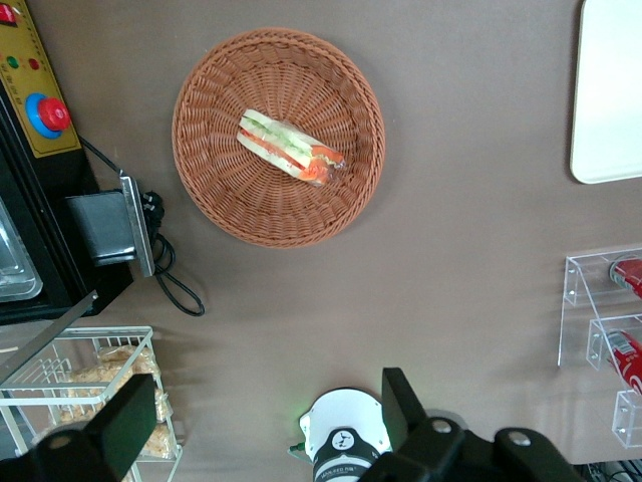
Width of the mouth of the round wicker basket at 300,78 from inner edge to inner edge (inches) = 11
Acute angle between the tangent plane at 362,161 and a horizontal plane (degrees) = 53
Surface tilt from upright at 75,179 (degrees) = 2
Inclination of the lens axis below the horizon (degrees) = 69
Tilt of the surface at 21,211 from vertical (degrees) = 86
